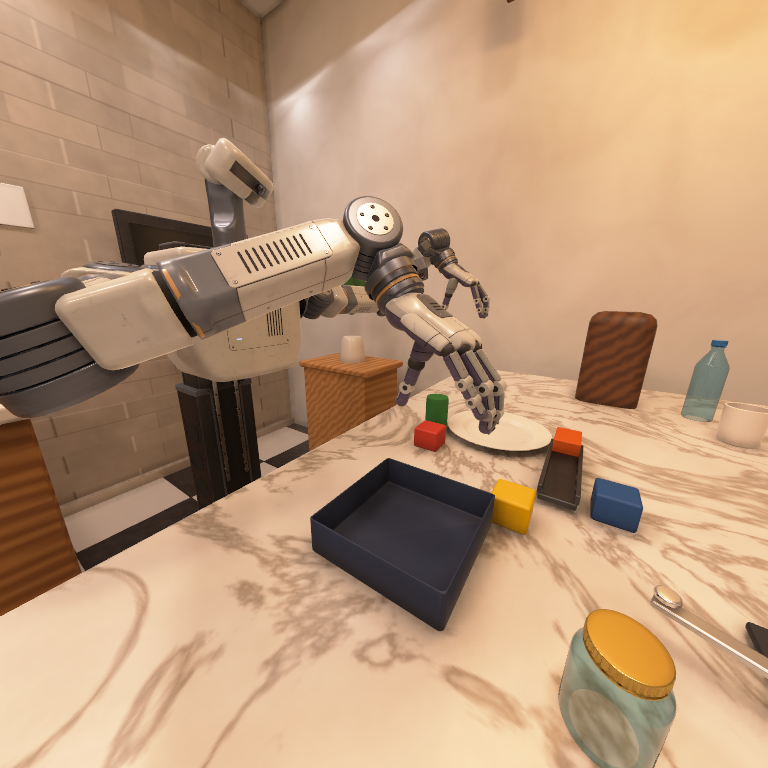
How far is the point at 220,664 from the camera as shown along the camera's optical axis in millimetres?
293

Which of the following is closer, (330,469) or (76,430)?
(330,469)

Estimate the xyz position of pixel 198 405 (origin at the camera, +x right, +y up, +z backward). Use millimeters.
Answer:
(-487, -56, -790)

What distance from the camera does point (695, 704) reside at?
0.27m

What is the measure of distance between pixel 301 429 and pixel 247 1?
3.00m

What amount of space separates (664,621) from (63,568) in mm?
1441

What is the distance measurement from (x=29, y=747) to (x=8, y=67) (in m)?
2.33

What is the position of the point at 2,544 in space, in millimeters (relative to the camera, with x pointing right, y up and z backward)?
(-1019, -429, -803)

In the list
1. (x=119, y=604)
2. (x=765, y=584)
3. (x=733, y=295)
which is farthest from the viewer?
(x=733, y=295)

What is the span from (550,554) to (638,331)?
86.3cm

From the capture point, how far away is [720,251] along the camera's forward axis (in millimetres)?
1153

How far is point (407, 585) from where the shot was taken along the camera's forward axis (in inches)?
13.12

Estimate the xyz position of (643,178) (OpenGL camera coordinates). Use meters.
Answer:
(1.056, 0.836, -1.224)

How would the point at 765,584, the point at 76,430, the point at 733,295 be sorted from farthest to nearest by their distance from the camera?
the point at 76,430 → the point at 733,295 → the point at 765,584

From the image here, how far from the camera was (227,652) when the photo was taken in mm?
303

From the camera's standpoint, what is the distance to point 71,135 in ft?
4.76

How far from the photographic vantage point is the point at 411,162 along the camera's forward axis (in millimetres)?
1724

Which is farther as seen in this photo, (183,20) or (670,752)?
(183,20)

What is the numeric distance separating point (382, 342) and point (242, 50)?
2159mm

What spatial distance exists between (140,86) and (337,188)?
1119mm

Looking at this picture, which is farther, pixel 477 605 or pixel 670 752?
pixel 477 605

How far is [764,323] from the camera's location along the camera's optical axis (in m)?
1.13

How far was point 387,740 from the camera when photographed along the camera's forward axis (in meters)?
0.24
